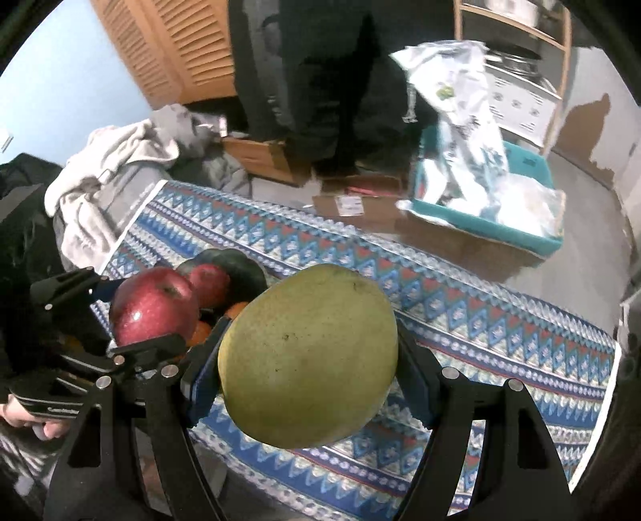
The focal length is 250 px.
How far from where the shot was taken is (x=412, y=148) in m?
0.505

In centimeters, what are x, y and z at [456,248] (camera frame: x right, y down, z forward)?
(31.2, -2.4, 46.4)

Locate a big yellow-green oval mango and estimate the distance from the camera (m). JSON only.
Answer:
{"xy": [307, 365], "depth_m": 0.074}

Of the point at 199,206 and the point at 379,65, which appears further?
the point at 199,206

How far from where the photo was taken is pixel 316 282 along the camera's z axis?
0.300 feet

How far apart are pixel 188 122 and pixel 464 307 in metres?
0.961

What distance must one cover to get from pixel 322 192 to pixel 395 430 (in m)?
0.724

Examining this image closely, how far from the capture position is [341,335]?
3.11 inches

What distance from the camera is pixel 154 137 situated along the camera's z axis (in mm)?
565

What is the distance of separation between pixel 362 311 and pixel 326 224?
12.60 inches

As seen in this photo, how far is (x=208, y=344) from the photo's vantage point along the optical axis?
0.297 ft

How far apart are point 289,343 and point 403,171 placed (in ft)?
2.502

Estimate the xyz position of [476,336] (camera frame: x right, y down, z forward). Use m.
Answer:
(0.230, 0.107, 0.274)

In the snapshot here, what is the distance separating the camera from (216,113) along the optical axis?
866 millimetres

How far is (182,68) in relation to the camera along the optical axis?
0.591 meters

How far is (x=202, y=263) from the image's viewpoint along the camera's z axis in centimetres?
38.7

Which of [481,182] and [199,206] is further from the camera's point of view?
[199,206]

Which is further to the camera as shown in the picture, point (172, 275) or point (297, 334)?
point (172, 275)
